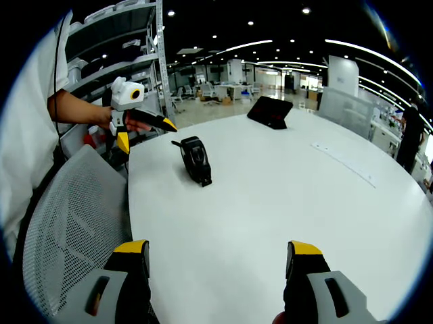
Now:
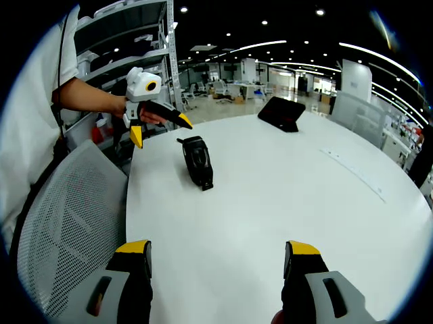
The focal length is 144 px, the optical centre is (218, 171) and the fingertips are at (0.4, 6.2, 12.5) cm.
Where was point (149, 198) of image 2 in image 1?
[149, 198]
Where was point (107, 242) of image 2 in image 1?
[111, 246]
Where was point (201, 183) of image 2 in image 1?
[201, 179]
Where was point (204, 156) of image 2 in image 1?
[202, 155]
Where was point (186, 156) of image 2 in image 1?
[184, 156]
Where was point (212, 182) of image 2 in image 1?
[210, 178]
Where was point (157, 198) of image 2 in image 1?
[158, 197]
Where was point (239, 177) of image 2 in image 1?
[235, 173]
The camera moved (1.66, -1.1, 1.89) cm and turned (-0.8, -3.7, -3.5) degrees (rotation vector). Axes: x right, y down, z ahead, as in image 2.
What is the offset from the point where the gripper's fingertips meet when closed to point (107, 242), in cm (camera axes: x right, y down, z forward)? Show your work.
Same point in image 1: (111, 246)
Lens distortion: too large to triangulate
Depth by eye: about 18.3 cm
Right of the camera: about -20.7 cm
Down from the camera: about 13.3 cm
Offset = (right, down, depth) - fingertips = (-20.7, 13.3, 18.3) - (0.4, 6.2, 12.5) = (-21.1, 7.1, 5.8) cm
Would closing now pinch that exact spot? no
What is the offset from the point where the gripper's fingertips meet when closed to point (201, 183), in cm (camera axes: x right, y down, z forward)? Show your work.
Same point in image 1: (201, 179)
Lens distortion: small
Without the rotation = (201, 179) rotated by (0.8, 3.7, 3.5) degrees = (210, 176)
Parallax in x = 210 - 201 = 9 px, too small to triangulate
Depth by eye: about 29.3 cm
Right of the camera: about -3.3 cm
Down from the camera: about 2.4 cm
Offset = (right, down, depth) - fingertips = (-3.3, 2.4, 29.3) - (0.4, 6.2, 12.5) = (-3.7, -3.8, 16.8) cm
Would closing now pinch that exact spot? no
